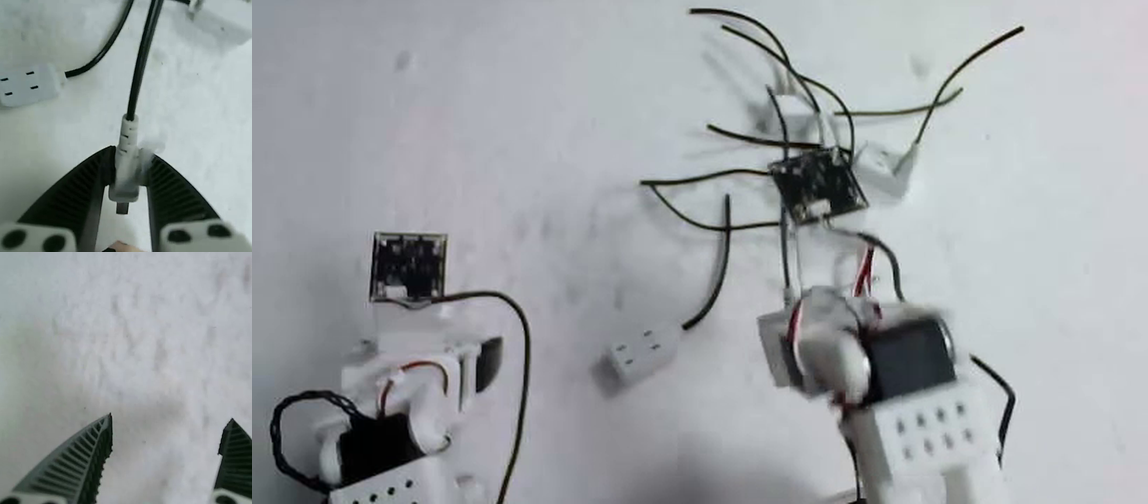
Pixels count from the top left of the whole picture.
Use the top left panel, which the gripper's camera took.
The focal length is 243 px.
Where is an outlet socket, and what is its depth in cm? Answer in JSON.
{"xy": [28, 84], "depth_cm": 21.2}
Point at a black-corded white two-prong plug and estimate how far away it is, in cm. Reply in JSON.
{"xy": [125, 178], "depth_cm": 12.7}
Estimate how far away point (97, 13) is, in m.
0.21
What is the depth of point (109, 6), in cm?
20.6
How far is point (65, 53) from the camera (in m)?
0.21
